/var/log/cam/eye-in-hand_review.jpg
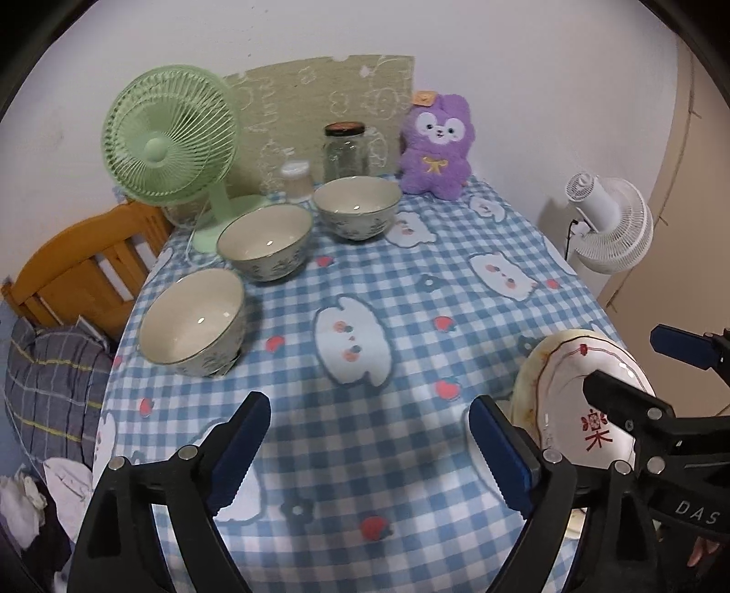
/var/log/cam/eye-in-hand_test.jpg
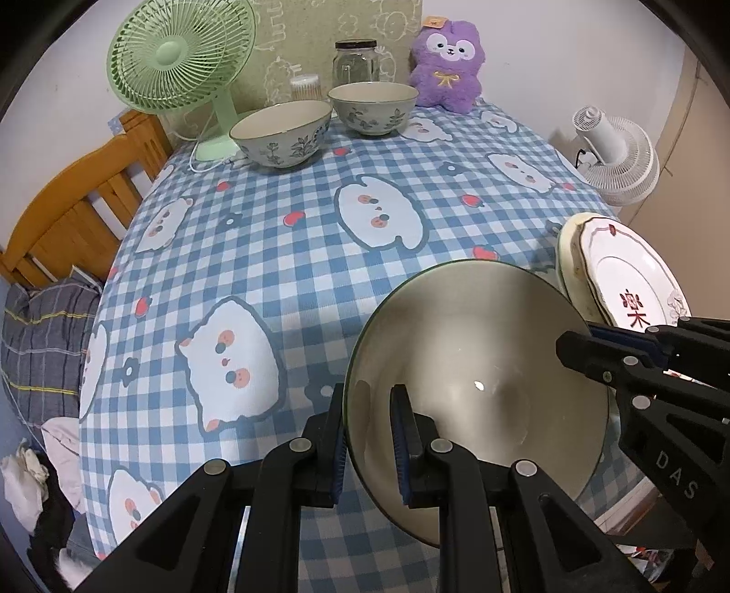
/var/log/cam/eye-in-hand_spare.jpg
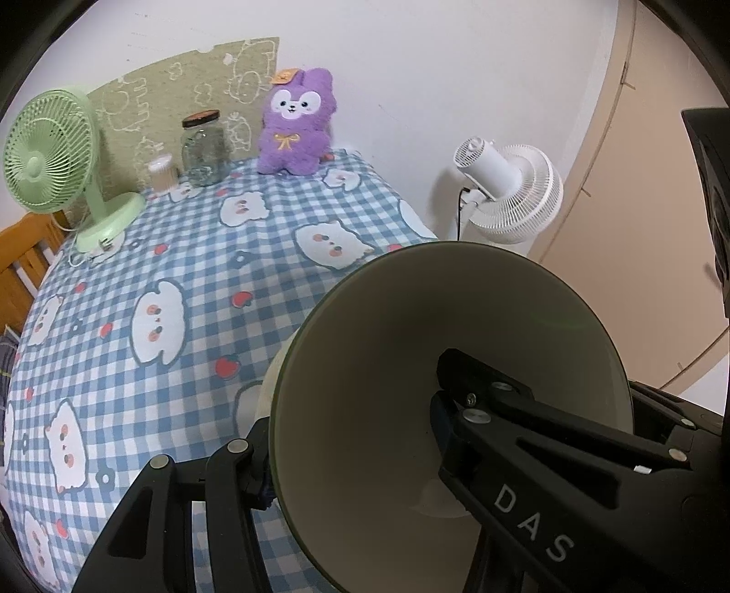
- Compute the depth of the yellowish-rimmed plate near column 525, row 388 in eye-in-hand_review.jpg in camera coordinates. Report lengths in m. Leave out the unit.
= 0.204
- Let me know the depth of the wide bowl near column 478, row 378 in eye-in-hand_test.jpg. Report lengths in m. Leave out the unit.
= 0.144
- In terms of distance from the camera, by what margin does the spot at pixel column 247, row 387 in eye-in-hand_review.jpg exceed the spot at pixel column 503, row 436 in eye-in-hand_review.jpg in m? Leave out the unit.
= 0.179
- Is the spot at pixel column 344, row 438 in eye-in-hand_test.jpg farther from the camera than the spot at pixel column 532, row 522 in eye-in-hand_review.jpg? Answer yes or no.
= yes
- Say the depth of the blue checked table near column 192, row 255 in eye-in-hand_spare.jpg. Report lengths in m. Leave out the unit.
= 0.307
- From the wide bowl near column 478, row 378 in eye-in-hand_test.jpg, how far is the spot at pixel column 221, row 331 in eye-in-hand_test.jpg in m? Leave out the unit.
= 0.189
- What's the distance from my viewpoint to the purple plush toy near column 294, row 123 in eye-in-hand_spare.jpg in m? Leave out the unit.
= 0.387
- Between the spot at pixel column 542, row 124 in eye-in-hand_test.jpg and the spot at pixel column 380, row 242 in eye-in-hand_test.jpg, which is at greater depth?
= spot at pixel column 542, row 124 in eye-in-hand_test.jpg
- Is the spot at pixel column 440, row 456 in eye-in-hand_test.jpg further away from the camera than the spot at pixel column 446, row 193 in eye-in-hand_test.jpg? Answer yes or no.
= no
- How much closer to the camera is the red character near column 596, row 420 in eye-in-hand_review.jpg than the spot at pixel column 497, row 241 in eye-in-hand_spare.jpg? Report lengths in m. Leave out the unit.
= 0.448
